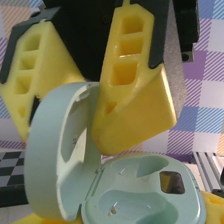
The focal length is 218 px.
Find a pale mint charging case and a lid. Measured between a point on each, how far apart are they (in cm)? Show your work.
Pale mint charging case: at (146, 208), depth ≈ 7.0 cm
Lid: at (57, 153), depth ≈ 5.6 cm
Offset across the image ≈ 3.0 cm
Depth offset = 7.0 − 5.6 = 1.4 cm
Distance = √(offset across the image² + depth offset²) = √(3.0² + 1.4²) = 3.3 cm
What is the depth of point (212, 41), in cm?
64.4
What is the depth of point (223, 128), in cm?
73.5
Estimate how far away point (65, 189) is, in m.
0.063
